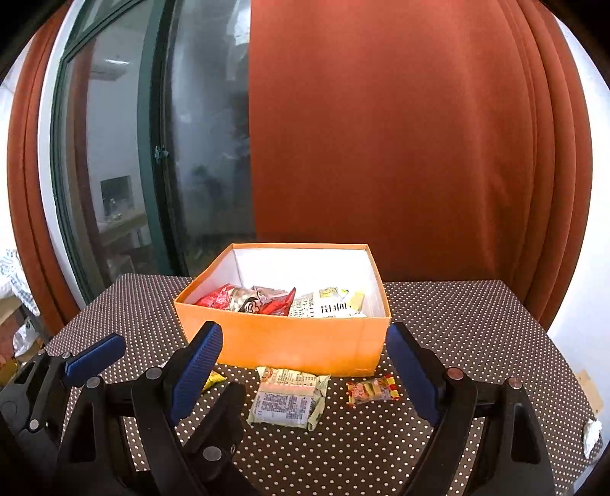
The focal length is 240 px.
How far is the surface at (187, 367) from where the picture was taken? Answer: Estimated at 7.3 cm.
How far is the surface at (490, 210) from where the picture was taken? Answer: Estimated at 42.2 cm.
How far is the surface at (116, 211) from where the picture was taken? Answer: Estimated at 79.4 cm.
